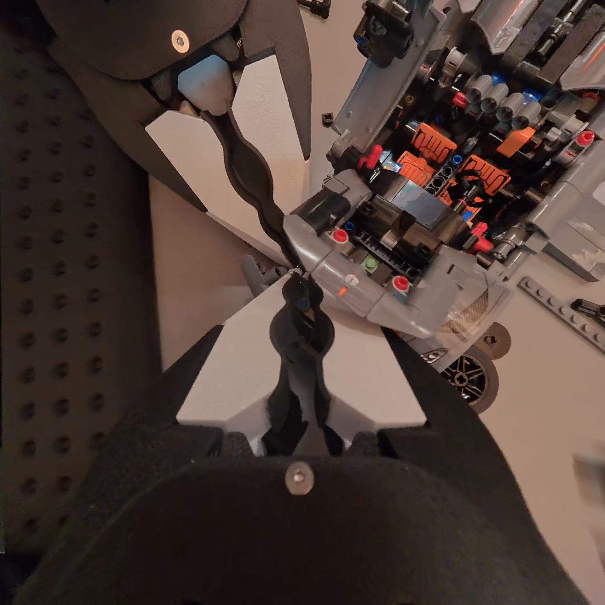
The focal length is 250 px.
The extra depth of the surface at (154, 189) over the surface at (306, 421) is three centimetres.
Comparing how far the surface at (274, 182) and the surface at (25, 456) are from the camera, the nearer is the surface at (274, 182).
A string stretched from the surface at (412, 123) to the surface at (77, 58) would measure sixteen centimetres.
